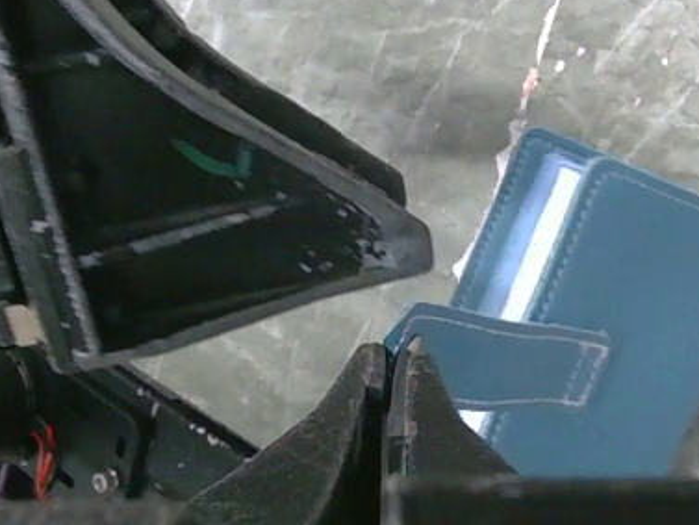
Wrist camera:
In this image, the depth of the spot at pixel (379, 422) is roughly 117 mm.
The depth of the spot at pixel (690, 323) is 227 mm.
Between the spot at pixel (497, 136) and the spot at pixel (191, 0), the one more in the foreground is the spot at pixel (497, 136).
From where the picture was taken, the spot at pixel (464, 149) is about 297 mm away.
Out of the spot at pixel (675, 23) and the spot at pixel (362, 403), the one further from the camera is the spot at pixel (675, 23).
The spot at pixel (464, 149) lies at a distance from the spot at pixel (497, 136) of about 14 mm.
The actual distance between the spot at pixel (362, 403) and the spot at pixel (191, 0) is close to 301 mm.
